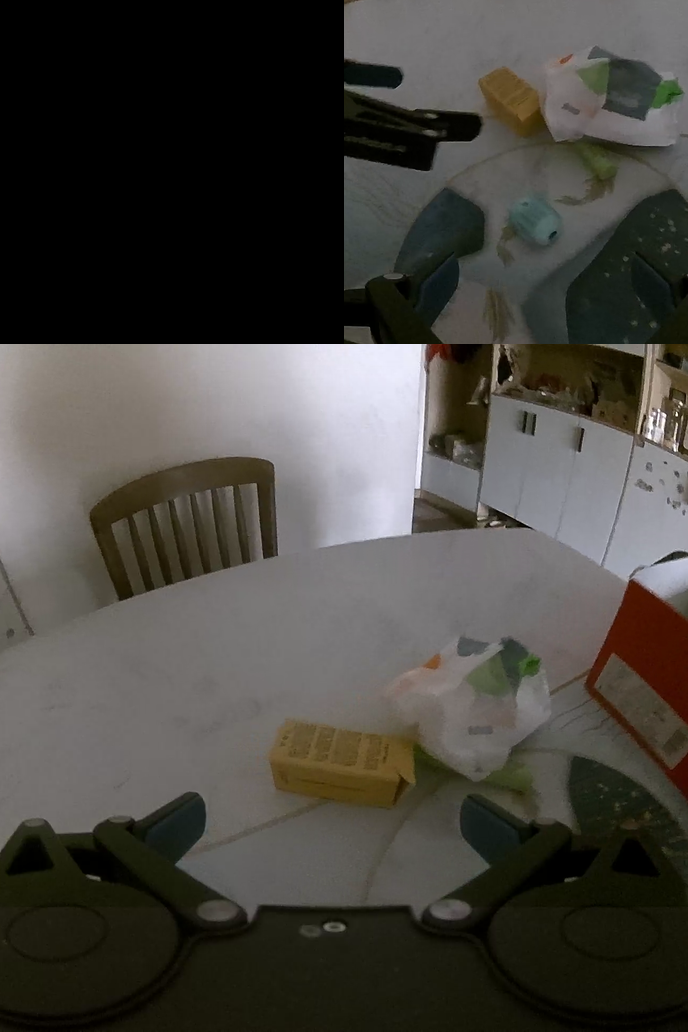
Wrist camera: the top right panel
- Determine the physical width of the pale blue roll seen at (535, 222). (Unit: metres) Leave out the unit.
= 0.034
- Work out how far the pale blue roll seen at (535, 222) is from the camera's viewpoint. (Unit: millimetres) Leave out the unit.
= 259
